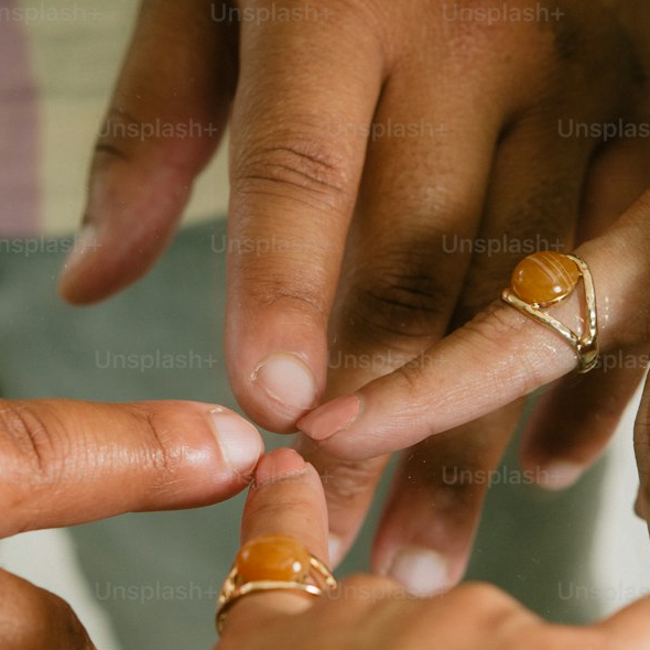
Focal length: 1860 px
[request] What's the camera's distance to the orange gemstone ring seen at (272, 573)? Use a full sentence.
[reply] Along the camera's viewing axis, the orange gemstone ring seen at (272, 573) is 30 cm out.
